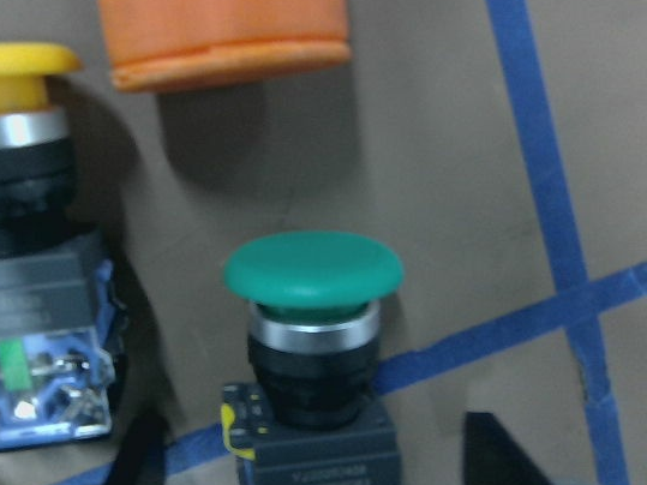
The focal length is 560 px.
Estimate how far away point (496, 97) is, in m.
0.141
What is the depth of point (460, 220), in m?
0.146
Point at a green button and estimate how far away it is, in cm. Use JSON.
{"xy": [299, 270], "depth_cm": 11.5}
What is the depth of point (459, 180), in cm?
14.4
